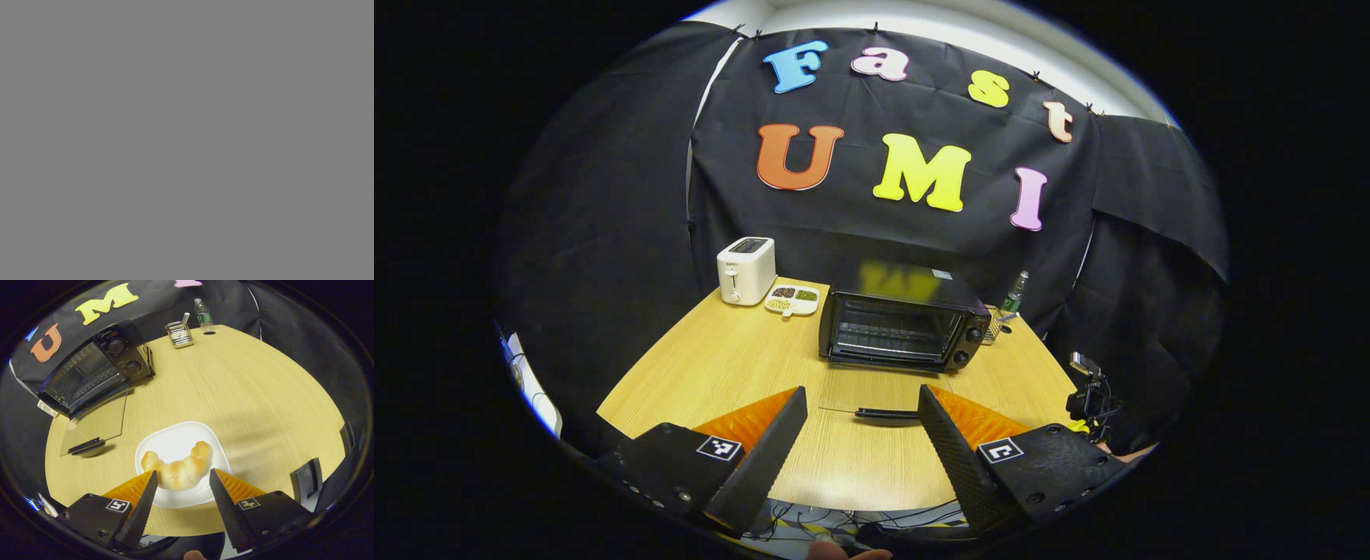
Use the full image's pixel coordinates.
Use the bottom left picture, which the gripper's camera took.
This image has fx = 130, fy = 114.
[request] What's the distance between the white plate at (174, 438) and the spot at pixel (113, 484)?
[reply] I'd say 161 mm.
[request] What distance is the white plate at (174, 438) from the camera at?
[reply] Depth: 198 mm.
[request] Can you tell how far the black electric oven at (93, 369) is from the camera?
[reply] 382 mm from the camera.
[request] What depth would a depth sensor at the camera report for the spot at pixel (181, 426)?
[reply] It's about 206 mm away.
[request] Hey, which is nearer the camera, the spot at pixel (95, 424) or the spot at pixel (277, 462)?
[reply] The closer one is the spot at pixel (277, 462).
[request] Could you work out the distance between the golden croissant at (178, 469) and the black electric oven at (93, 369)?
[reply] Roughly 549 mm in a straight line.
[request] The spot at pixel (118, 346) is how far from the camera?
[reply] Maybe 185 mm.
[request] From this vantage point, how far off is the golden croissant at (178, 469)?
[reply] I'd say 152 mm.
